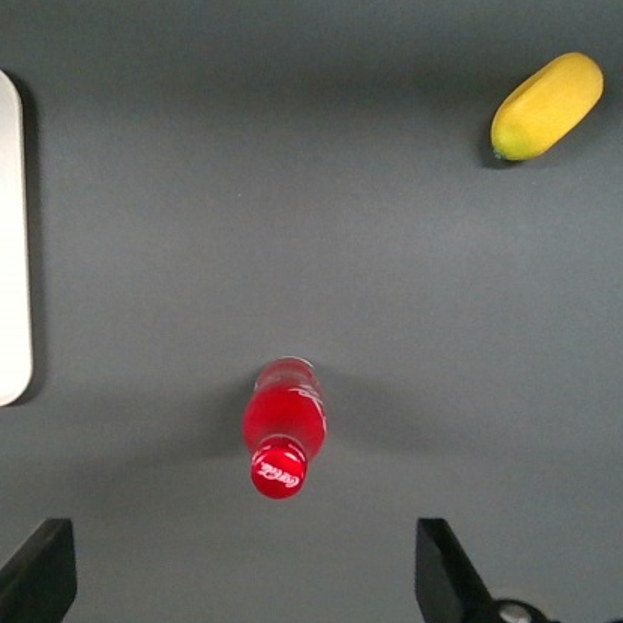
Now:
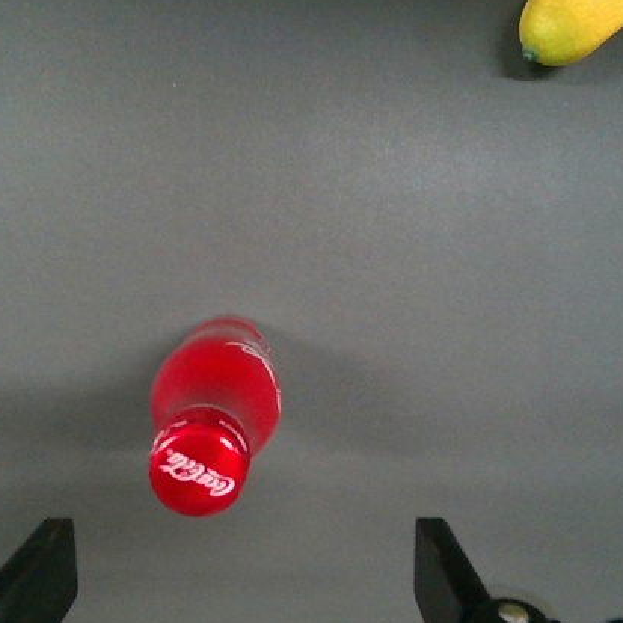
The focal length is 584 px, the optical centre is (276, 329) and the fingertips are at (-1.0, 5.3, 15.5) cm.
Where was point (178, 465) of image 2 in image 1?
[267, 470]
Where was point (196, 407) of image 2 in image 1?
[274, 436]
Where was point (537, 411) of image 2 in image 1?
[526, 416]
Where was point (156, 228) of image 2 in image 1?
[231, 297]
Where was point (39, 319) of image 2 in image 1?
[154, 365]
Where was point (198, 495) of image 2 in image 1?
[279, 487]
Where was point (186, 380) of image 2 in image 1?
[265, 418]
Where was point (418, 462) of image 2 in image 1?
[435, 457]
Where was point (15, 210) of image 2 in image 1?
[132, 290]
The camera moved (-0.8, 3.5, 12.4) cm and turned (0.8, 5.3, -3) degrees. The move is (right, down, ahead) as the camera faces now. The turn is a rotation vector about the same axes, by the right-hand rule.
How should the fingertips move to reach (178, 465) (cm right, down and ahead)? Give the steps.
In image 1: (267, 470)
Lens distortion: small
With the camera's turn undone = (267, 470) rotated by (-0.8, -5.3, 3) degrees = (205, 477)
Shift in x = 205 - 178 = 27 px
Pixels from centre = 205 - 276 = -71 px
Depth = (focal length * move right - pixels from centre * move ahead) / shift = (584 * (-0.8) - (-71) * 12.4) / 27 = (-467.2 - (-880.4)) / 27 = 413.2 / 27 = 15.3 cm
Right of the camera = (x - centre x) * depth / focal length = (178 - 276) * 15.3 / 584 = -2.6 cm
Down from the camera = (y - centre y) * depth / focal length = (465 - 329) * 15.3 / 584 = 3.6 cm
Offset = (right, down, depth) - fingertips = (-2.6, 3.6, 15.3) - (-1.0, 5.3, 15.5) = (-1.6, -1.7, -0.2) cm
Between the fingers? maybe
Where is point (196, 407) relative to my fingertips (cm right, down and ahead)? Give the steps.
In image 1: (274, 436)
Lens distortion: small
With the camera's turn undone = (274, 436) rotated by (-0.8, -5.3, 3) degrees = (214, 443)
Shift in y = 443 - 407 = 36 px
Pixels from centre = 443 - 329 = 114 px
Depth = (focal length * move down - pixels from centre * move ahead) / shift = (584 * 3.5 - 114 * 12.4) / 36 = (2044 - 1413.6) / 36 = 630.4 / 36 = 17.5 cm
Right of the camera = (x - centre x) * depth / focal length = (196 - 276) * 17.5 / 584 = -2.4 cm
Down from the camera = (y - centre y) * depth / focal length = (407 - 329) * 17.5 / 584 = 2.3 cm
Offset = (right, down, depth) - fingertips = (-2.4, 2.3, 17.5) - (-1.0, 5.3, 15.5) = (-1.4, -3.0, 2.0) cm
Between the fingers? no
